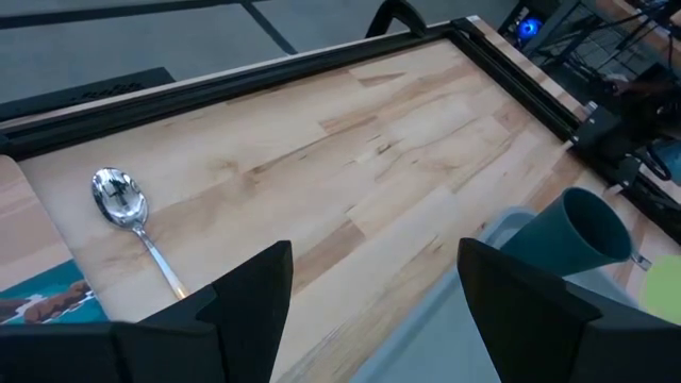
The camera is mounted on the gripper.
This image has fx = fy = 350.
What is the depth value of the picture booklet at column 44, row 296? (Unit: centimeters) 23.7 cm
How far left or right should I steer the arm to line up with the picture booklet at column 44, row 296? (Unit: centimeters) Left by 21.9 cm
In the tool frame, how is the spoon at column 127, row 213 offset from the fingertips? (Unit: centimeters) Left by 18.7 cm, down by 5.3 cm and forward by 15.9 cm
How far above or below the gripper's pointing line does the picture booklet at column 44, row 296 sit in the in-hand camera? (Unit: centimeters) Down by 9.2 cm
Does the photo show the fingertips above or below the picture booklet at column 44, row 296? Above
